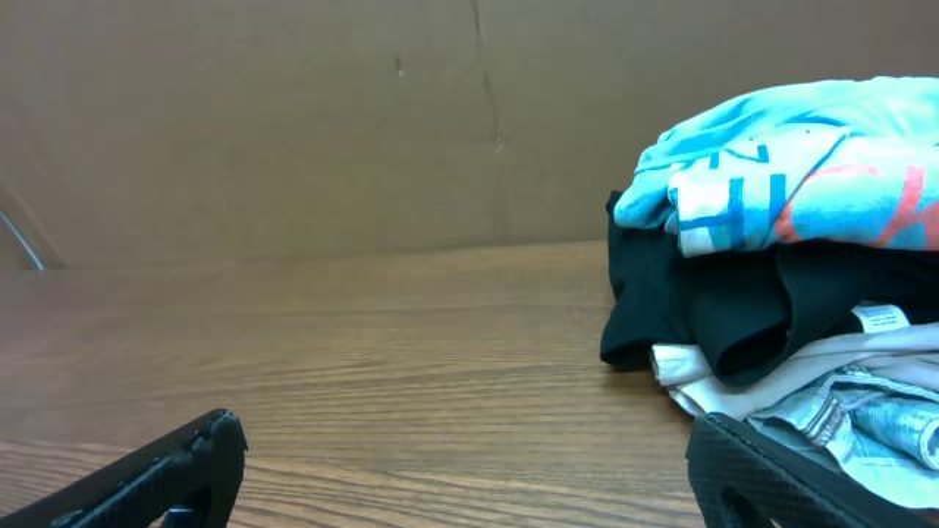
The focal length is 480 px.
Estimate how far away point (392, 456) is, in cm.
33.9
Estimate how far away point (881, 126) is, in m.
0.304
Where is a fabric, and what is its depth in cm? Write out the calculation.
Position in the image: (754, 302)
Edge pixels: (761, 377), (777, 246)
Apparent size = √((777 − 761)² + (377 − 246)²) = 132 px
True size ≈ 7.8 cm
Distance = focal length × true size ÷ apparent size = 480 × 7.8 ÷ 132 = 28.4 cm
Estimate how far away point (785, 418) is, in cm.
26.6
